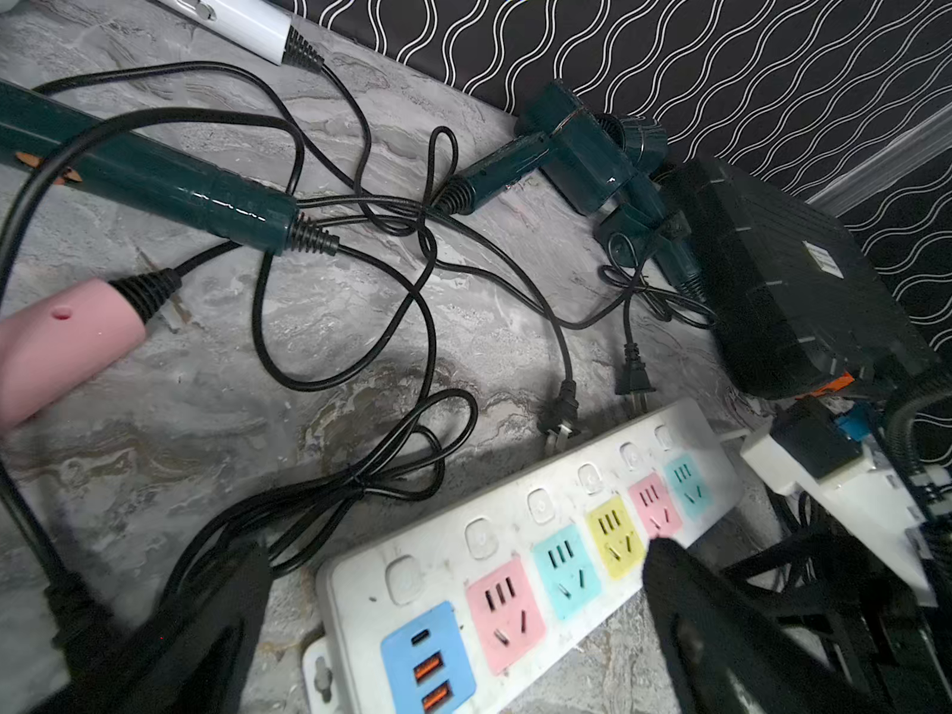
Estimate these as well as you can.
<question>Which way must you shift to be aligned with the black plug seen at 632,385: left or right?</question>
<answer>right</answer>
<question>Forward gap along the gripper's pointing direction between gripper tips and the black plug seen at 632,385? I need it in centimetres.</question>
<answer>about 21.0 cm</answer>
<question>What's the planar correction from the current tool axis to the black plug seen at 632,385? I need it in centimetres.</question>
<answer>right by 14.1 cm; down by 9.0 cm</answer>
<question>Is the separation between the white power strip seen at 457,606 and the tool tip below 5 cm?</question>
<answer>no</answer>
